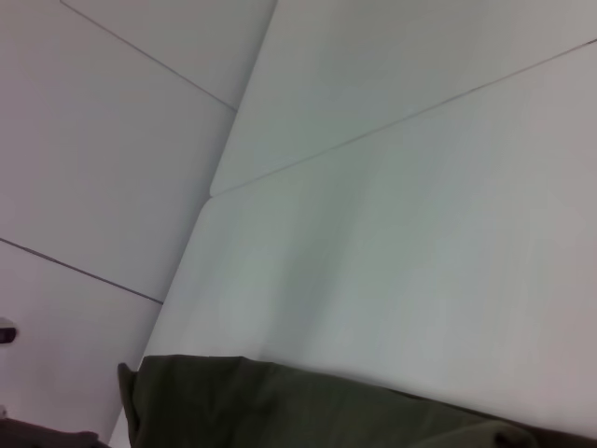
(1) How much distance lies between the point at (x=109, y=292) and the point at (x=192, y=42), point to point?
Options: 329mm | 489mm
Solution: 489mm
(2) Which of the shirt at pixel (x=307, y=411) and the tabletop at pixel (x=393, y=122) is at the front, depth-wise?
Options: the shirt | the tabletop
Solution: the shirt
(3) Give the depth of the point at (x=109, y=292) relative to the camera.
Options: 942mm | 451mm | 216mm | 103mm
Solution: 942mm
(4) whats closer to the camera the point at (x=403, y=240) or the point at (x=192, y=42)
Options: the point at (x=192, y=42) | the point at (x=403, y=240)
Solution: the point at (x=403, y=240)
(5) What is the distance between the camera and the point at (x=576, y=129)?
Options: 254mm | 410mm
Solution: 410mm
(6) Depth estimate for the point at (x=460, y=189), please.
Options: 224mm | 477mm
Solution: 477mm
